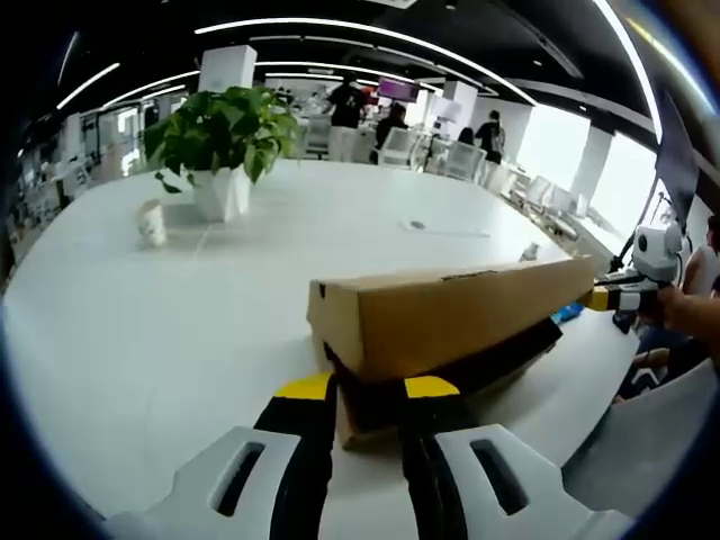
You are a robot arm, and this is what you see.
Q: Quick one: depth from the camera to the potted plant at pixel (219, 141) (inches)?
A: 12.7
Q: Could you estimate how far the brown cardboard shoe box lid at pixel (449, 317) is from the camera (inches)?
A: 4.1
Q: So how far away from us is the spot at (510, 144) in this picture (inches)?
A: 180.1
